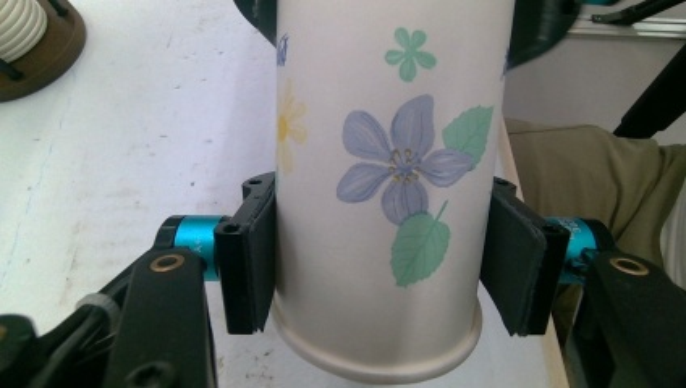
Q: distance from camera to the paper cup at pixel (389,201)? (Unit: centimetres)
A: 7.4
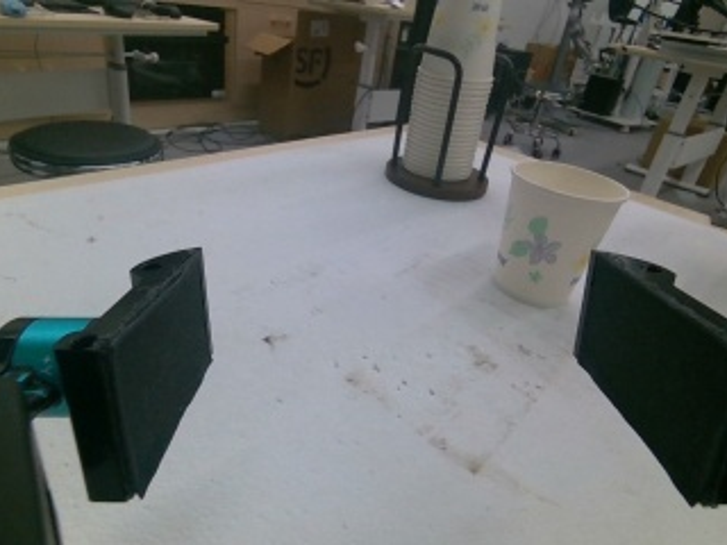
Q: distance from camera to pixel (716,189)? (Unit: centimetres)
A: 301.2
